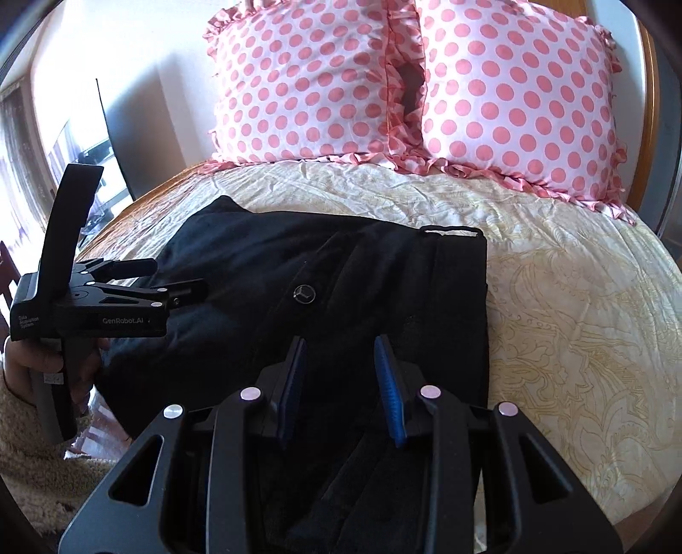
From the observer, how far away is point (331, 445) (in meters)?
0.115

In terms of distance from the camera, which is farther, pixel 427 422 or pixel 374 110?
pixel 374 110

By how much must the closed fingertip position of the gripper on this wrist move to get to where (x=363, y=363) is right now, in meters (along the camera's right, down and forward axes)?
(0.012, 0.013, 0.016)

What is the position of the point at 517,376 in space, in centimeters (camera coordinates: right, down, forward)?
(12.4, 6.9, 14.4)

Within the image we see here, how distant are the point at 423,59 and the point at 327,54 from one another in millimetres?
186

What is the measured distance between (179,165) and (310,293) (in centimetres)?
88.2

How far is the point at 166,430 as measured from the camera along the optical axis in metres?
0.053

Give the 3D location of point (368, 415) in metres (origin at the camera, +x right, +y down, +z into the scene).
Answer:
(0.015, 0.073, 0.125)

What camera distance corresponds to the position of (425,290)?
17.1 cm

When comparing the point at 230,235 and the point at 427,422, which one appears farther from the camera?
the point at 230,235

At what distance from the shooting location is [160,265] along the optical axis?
0.788 ft

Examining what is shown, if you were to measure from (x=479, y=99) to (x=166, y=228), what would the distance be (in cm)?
57.1

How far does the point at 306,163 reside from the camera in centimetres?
49.6

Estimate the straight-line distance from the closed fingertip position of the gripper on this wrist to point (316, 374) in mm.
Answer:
27

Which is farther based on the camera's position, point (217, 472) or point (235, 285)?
point (235, 285)

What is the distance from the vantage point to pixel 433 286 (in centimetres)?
17.1

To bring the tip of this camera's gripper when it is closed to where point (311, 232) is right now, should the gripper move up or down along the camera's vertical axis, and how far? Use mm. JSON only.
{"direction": "up", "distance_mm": 77}

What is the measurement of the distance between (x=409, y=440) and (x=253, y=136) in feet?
1.986

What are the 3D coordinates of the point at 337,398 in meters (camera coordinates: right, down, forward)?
(-0.001, 0.066, 0.134)

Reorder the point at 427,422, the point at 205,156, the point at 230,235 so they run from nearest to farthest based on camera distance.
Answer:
1. the point at 427,422
2. the point at 230,235
3. the point at 205,156

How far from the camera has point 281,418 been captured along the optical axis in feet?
0.225

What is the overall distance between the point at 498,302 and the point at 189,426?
0.226 m

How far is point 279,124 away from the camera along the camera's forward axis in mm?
468

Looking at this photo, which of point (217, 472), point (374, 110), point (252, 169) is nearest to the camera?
point (217, 472)

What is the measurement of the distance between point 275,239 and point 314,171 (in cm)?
27.2

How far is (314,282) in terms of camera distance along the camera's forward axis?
0.185m

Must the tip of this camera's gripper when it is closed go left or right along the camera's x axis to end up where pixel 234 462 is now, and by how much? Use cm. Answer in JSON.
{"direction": "left", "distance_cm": 2.6}
